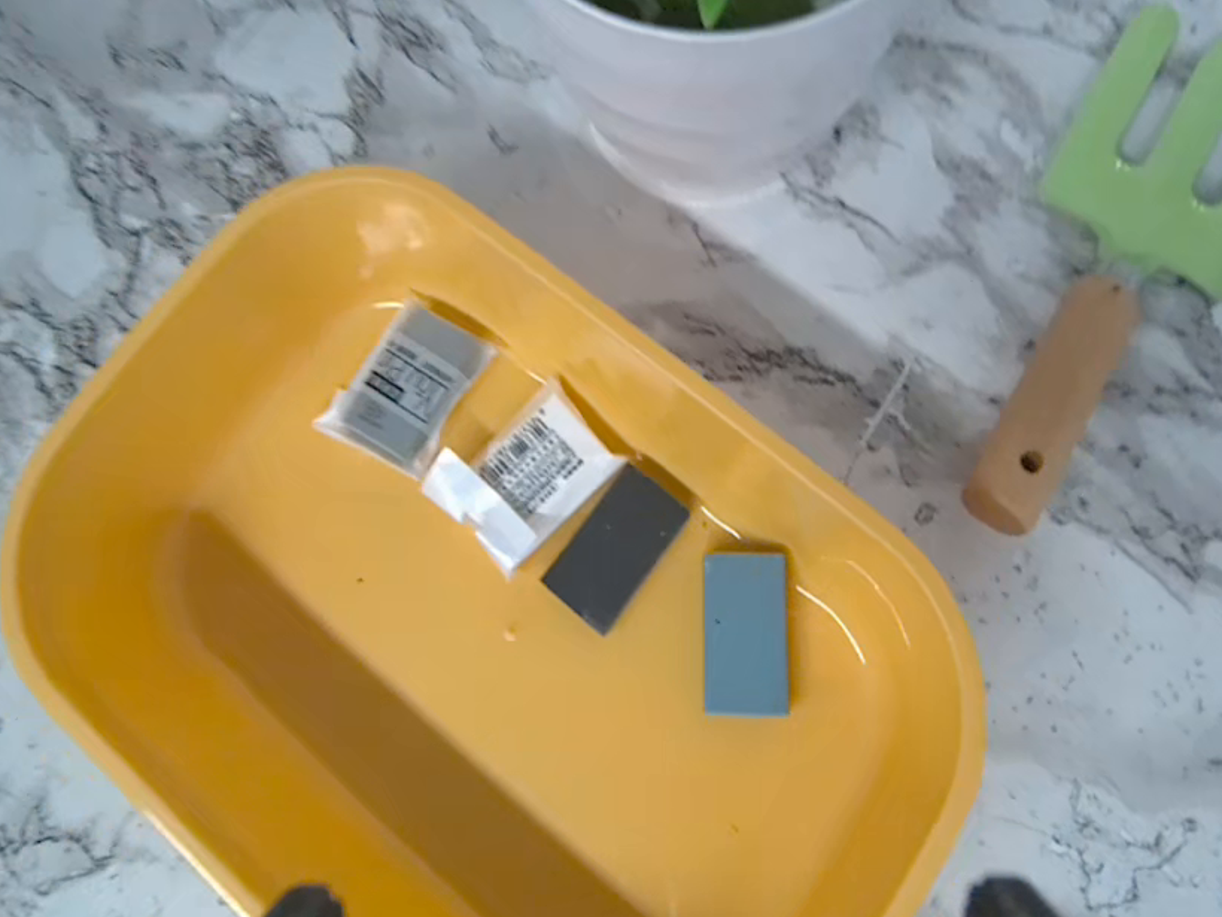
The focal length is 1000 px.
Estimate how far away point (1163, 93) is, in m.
0.348
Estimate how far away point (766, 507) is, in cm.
28.5
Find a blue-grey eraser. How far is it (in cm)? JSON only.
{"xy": [742, 577], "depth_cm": 30.3}
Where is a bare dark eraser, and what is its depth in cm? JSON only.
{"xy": [623, 540], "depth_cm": 31.1}
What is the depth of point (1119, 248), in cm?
32.9
